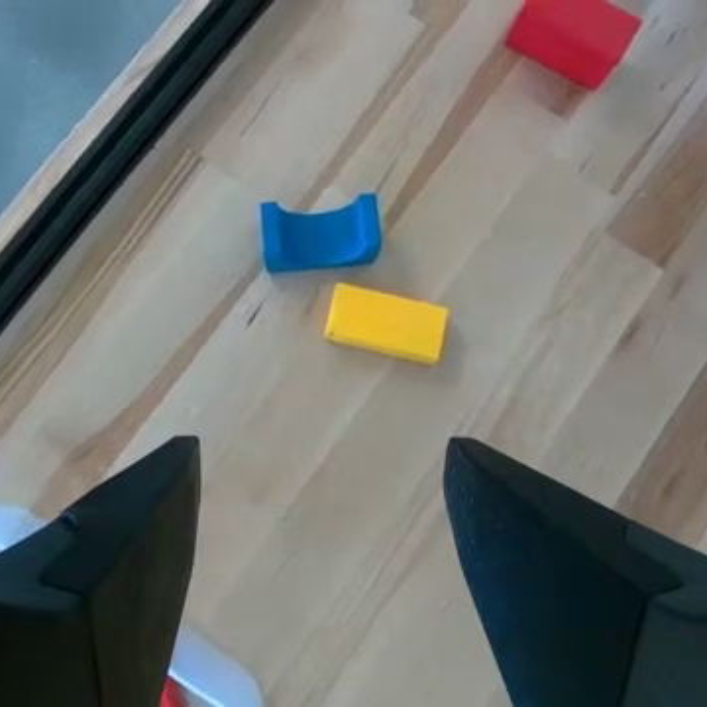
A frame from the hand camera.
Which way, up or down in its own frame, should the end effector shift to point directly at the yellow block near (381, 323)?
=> To aim directly at the yellow block near (381, 323), the end effector must shift, in its own frame, down.
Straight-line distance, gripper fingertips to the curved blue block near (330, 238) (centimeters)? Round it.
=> The gap from the gripper tips to the curved blue block near (330, 238) is around 25cm.
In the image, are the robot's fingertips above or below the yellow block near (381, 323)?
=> In the image, the robot's fingertips are below the yellow block near (381, 323).
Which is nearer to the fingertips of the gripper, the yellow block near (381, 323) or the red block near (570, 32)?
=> Of the yellow block near (381, 323) and the red block near (570, 32), the one with less distance to the fingertips is the yellow block.
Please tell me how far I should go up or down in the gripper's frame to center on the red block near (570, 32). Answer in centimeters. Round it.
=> In gripper coordinates, the vertical correction needed to align with the red block near (570, 32) is 11cm up.
